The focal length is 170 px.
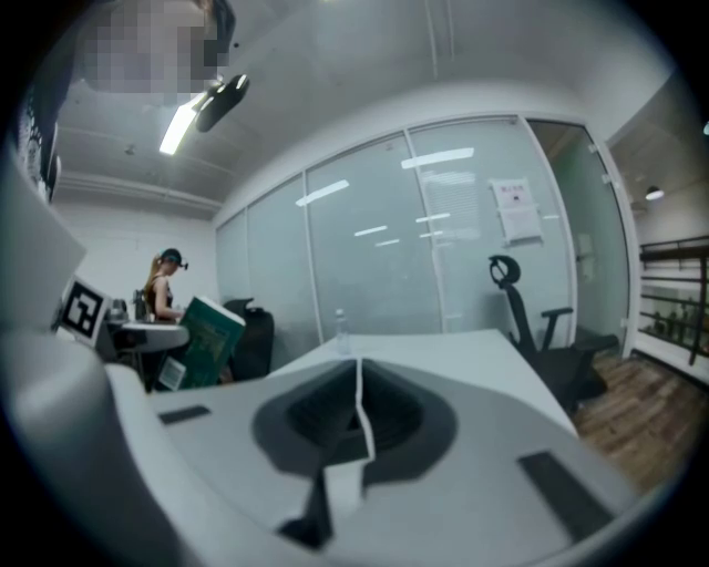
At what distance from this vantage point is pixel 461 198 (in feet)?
3.371

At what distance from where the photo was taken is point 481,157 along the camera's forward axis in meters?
0.933

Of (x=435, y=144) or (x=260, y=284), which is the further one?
(x=260, y=284)

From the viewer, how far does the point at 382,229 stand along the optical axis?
1266 mm

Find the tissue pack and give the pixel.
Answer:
[205,344]

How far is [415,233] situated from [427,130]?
3.100ft

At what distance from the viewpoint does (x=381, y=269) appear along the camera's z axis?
128.1 centimetres

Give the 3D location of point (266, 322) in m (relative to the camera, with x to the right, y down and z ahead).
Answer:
(-0.502, 0.228, 0.807)

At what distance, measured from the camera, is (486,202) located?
95.6cm

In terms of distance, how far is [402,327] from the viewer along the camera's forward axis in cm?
123.1

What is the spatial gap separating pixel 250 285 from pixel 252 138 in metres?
2.201

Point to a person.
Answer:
[164, 291]

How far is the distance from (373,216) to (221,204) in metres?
2.922

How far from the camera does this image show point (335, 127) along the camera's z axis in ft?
4.640

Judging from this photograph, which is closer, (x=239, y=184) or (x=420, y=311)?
(x=420, y=311)

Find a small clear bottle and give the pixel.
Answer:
(341, 329)

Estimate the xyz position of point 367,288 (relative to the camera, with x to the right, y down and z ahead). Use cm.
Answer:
(5.5, 6.7, 133.3)

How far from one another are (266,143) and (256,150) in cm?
25.3

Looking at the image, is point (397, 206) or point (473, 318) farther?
point (397, 206)

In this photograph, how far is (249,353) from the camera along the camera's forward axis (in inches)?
32.82
